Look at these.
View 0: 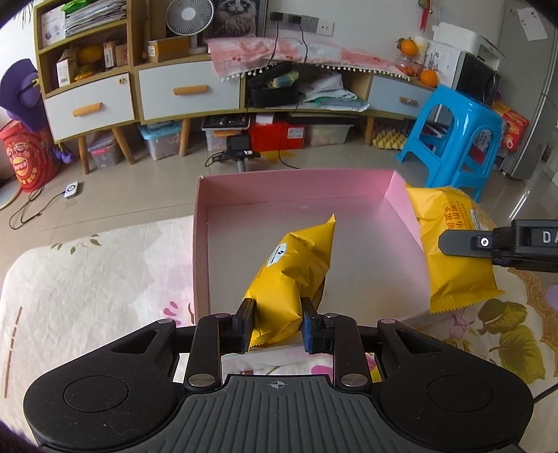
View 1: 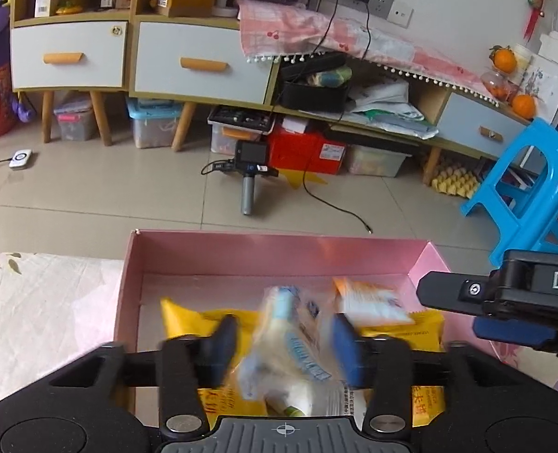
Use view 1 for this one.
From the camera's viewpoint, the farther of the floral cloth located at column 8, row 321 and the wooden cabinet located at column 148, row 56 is the wooden cabinet.
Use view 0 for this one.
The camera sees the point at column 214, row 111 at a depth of 84.5 centimeters.
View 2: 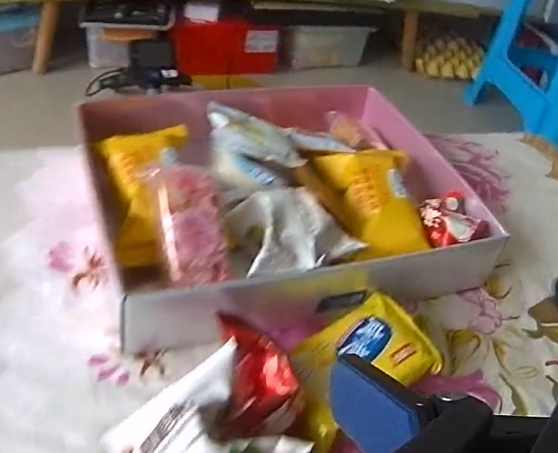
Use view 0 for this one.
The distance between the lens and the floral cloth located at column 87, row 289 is 20.4 centimeters.
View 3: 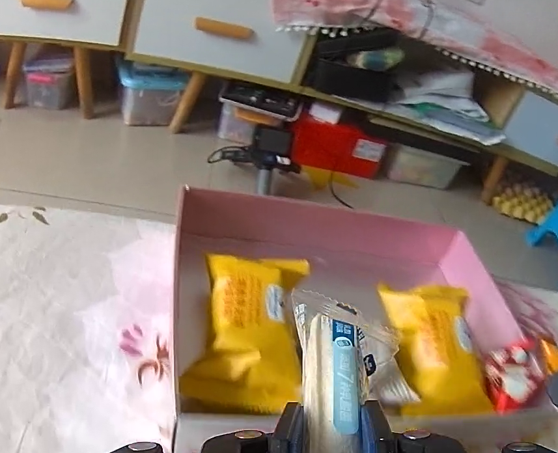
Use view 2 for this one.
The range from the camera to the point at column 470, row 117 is 131.6 centimeters.
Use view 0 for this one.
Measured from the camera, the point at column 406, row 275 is 25.0 centimeters away.
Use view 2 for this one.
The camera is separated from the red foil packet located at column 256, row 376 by 26.0 centimeters.
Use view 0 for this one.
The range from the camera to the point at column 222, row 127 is 89.7 centimeters.
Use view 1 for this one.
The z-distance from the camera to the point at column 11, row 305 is 19.7 centimeters.
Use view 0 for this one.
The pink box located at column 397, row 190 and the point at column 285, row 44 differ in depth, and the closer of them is the pink box located at column 397, row 190.
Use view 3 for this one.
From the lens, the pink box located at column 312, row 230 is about 39.4 centimeters away.
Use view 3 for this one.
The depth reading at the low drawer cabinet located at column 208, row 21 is 94.7 centimeters.
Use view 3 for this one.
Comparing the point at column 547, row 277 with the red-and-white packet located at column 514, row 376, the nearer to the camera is the red-and-white packet located at column 514, row 376.
